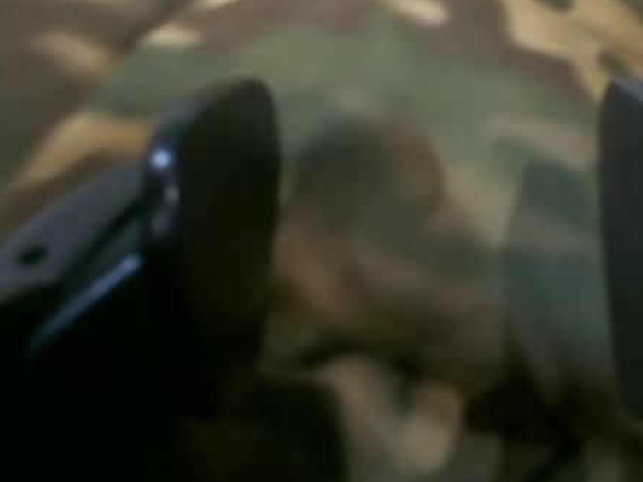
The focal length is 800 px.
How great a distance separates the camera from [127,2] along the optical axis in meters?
0.14

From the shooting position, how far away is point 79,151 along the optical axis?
0.440 feet

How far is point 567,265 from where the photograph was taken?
13.4 centimetres

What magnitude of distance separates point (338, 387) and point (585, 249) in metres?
0.05

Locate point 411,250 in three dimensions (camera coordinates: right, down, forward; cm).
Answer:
(1.5, 0.1, 13.1)

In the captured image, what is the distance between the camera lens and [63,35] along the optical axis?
0.14 meters

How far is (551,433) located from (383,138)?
73 millimetres

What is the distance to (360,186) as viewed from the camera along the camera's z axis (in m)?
0.13

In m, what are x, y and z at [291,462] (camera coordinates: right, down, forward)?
(-0.005, 0.041, 0.154)

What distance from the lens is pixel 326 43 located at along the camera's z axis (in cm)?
13.1

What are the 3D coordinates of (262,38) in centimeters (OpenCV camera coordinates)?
(-0.9, -3.3, 13.1)

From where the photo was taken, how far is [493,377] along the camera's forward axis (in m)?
0.14

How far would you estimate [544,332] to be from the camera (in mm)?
133

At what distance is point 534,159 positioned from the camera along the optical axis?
0.14m
